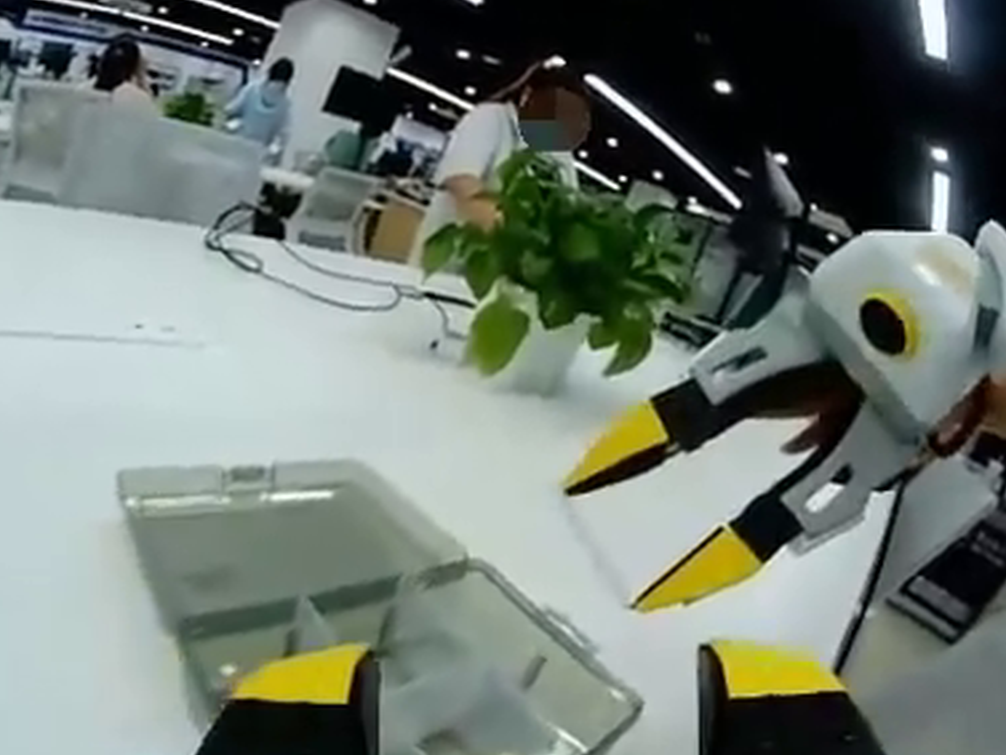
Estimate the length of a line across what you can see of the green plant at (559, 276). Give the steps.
Physical span ≈ 27.5 cm
Endpoints: (474, 362), (627, 209)
Span in pixels = √((627 − 474)² + (362 − 209)²) = 216 px
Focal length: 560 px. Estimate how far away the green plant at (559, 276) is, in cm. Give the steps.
Distance from the camera = focal length × physical span / span in pixels = 560 × 27.5 / 216 = 71.3 cm
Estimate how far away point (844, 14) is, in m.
2.480
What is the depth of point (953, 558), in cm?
238.5
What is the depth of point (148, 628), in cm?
19.4
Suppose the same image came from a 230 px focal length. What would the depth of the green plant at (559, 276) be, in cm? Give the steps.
Distance from the camera = focal length × physical span / span in pixels = 230 × 27.5 / 216 = 29.3 cm
